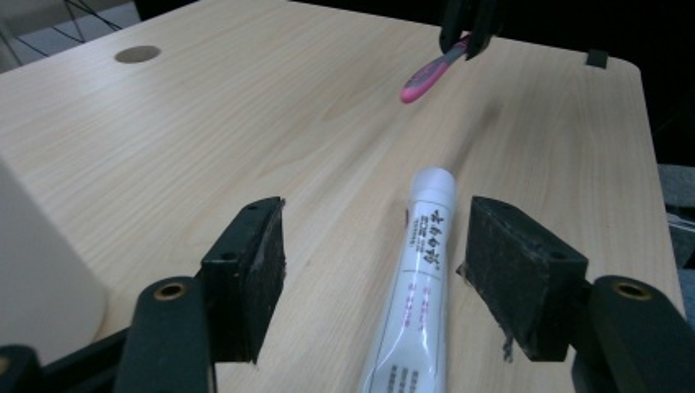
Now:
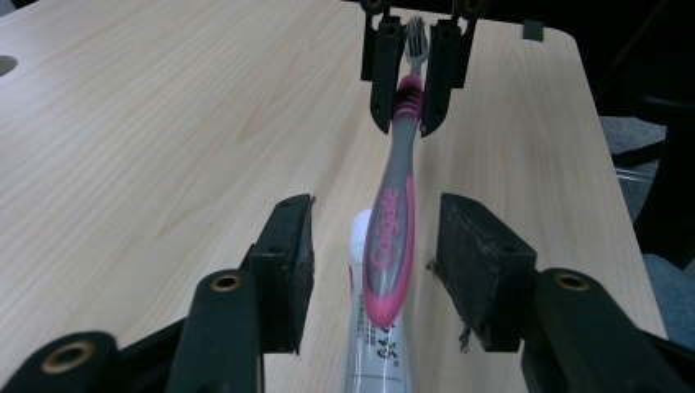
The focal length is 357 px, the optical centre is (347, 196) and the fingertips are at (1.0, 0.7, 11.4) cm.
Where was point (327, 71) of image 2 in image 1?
[401, 76]
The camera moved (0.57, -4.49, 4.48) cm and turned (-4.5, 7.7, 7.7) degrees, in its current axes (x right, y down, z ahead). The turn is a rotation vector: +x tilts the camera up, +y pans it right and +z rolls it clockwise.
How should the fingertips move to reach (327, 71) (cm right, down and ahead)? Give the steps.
Same point in image 1: (401, 76)
Lens distortion: small
With the camera's turn undone = (401, 76) rotated by (4.5, -7.7, -7.7) degrees = (335, 42)
Disparity in y = 42 - 71 = -29 px
Pixels from centre = 42 - 196 = -154 px
Depth = (focal length * move down - pixels from centre * move ahead) / disparity = (357 * (-4.49) - (-154) * 4.48) / (-29) = (-1602.93 - (-689.92)) / (-29) = -913.01 / (-29) = 31.5 cm
Right of the camera = (x - centre x) * depth / focal length = (327 - 347) * 31.5 / 357 = -1.8 cm
Down from the camera = (y - centre y) * depth / focal length = (71 - 196) * 31.5 / 357 = -11.0 cm
Offset = (right, down, depth) - fingertips = (-1.8, -11.0, 31.5) - (1.0, 0.7, 11.4) = (-2.8, -11.7, 20.1) cm
Between the fingers? no
